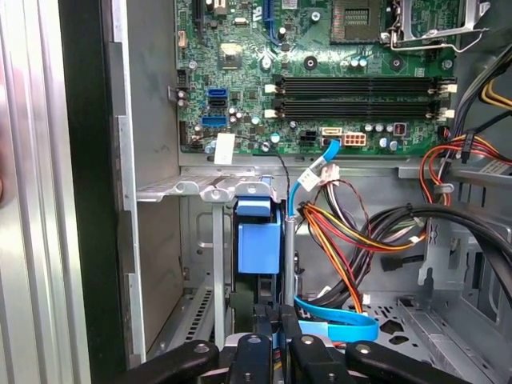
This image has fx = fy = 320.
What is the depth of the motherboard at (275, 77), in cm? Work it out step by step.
Real span ≈ 24.0 cm
Endpoints: (178, 77), (452, 77)
Apparent span = 452 − 178 = 274 px
Distance from the camera = focal length × real span ÷ apparent span = 320 × 24.0 ÷ 274 = 28.0 cm
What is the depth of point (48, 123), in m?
0.32
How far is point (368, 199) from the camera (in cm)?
31.0
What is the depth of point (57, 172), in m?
0.33
